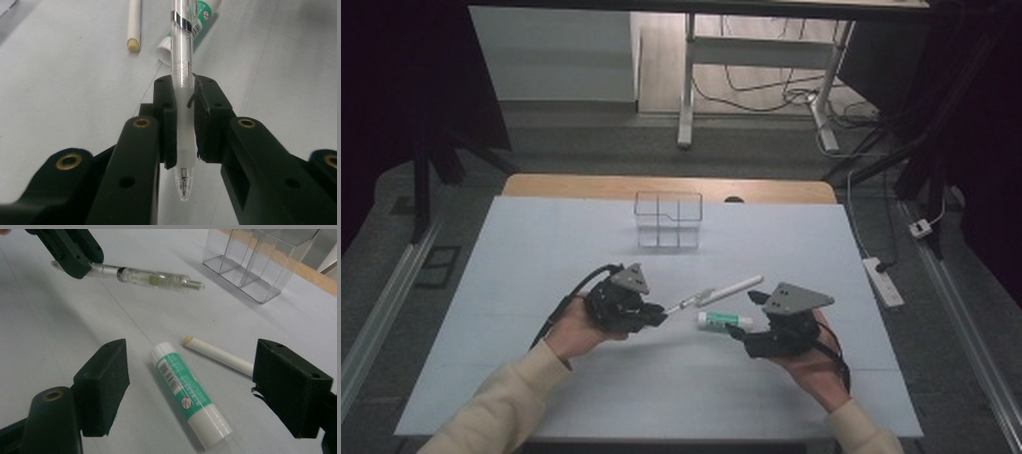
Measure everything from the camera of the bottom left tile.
Along its longest axis, the glue stick @ [190, 394] measures 9.4 centimeters.
By my estimate, the glue stick @ [190, 394] is 16.4 centimeters from the camera.
The breadth of the glue stick @ [190, 394] is about 2.4 centimeters.
